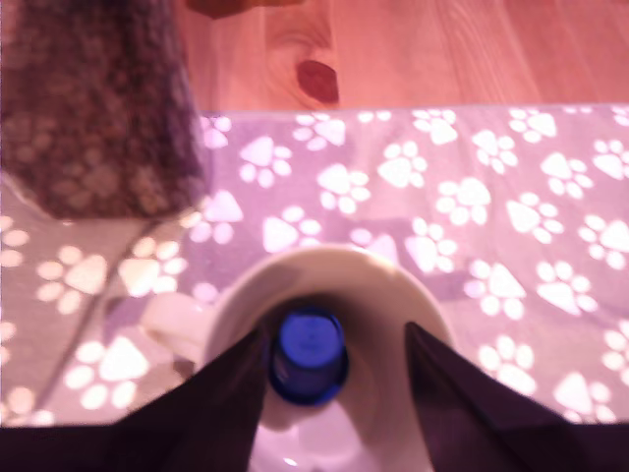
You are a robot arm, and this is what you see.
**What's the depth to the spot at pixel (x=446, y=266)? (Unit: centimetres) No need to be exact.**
24 centimetres

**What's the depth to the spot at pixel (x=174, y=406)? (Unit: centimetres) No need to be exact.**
8 centimetres

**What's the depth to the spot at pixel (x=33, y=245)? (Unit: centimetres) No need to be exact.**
22 centimetres

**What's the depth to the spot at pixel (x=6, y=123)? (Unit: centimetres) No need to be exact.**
16 centimetres

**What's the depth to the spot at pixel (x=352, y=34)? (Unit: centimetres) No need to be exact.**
31 centimetres

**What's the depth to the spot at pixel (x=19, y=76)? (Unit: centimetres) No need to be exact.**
14 centimetres

